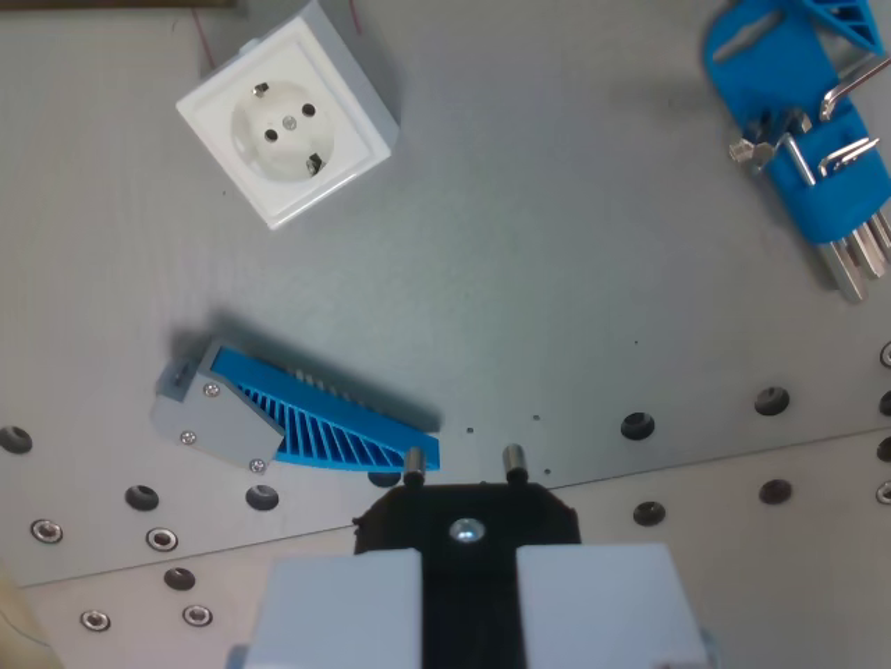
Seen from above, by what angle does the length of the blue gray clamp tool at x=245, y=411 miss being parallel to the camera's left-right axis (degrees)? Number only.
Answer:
29
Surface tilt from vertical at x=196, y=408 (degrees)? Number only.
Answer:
88
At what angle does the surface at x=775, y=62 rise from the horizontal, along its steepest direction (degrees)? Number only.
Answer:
10
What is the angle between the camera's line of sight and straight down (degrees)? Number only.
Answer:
27
